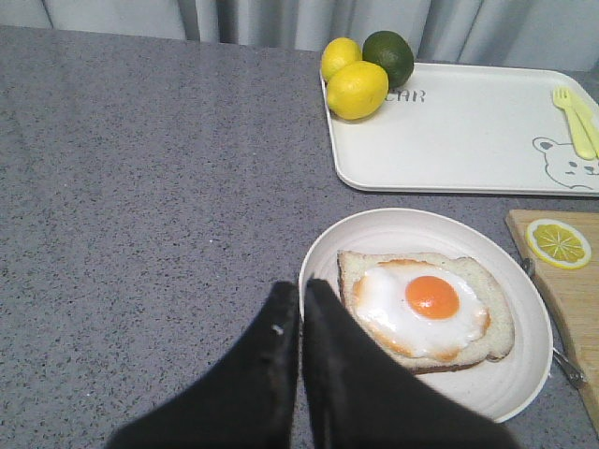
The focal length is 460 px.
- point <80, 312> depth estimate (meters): 0.358
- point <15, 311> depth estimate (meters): 0.354
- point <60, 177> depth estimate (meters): 0.459
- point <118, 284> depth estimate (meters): 0.378
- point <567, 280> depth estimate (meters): 0.405
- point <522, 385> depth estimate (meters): 0.337
